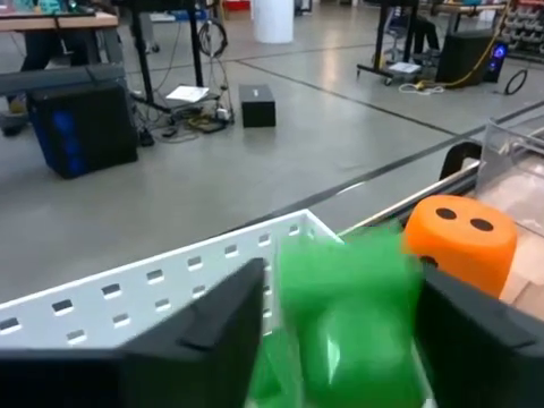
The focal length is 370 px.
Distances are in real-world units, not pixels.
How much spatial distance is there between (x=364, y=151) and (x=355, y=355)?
102.54 inches

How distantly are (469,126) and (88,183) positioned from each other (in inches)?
112.73

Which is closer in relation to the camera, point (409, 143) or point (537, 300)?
point (537, 300)

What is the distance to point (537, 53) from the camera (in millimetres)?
4403

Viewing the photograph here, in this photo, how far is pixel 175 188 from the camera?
86.06 inches

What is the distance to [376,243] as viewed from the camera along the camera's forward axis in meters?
0.091

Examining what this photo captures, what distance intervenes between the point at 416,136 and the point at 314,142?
2.658ft

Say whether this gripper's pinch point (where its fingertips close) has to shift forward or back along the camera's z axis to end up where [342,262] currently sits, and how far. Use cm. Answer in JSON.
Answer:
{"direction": "back", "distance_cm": 2.3}

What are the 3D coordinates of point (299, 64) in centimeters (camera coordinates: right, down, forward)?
(36.5, -180.6, 473.4)

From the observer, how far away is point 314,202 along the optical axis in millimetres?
2009

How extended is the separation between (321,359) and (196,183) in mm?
2209

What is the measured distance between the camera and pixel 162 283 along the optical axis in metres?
0.192

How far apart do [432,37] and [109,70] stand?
350.5cm

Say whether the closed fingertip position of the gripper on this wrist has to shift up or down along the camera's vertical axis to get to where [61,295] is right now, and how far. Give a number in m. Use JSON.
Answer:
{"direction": "down", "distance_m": 0.020}

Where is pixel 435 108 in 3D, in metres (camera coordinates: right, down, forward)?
(1.544, -0.904, 3.343)

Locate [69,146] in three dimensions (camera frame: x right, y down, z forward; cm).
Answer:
(-117.5, -33.4, 223.8)

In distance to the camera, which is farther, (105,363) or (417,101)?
(417,101)

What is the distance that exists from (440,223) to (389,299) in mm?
221

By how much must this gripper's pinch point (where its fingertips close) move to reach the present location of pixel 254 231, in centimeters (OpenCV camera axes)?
(-2.9, -0.5, 9.7)

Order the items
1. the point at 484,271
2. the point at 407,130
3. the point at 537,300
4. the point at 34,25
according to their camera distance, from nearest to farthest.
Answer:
the point at 484,271, the point at 537,300, the point at 34,25, the point at 407,130

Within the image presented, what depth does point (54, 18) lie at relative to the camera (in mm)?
2207

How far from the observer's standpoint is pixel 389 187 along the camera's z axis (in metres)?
2.137

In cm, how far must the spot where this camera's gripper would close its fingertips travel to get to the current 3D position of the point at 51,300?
13.3

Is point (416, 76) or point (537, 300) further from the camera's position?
point (416, 76)

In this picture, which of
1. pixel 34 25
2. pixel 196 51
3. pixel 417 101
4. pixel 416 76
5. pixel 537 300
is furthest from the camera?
pixel 416 76

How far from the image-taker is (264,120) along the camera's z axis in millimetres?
2976

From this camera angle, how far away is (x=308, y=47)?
5.291 meters
